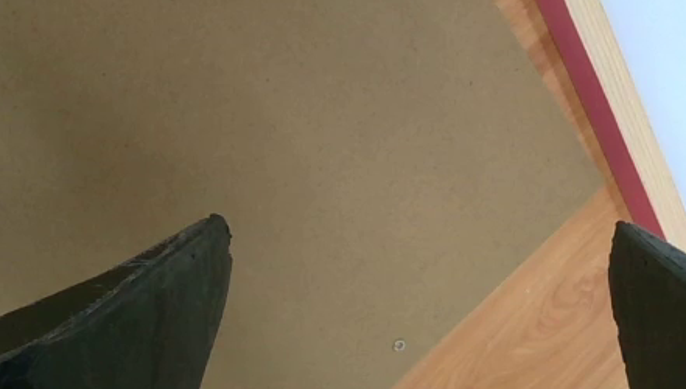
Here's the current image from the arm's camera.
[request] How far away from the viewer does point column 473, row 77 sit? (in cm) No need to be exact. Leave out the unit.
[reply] 26
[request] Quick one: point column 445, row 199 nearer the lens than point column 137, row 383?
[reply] Nope
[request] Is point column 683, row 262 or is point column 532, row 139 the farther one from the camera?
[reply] point column 532, row 139
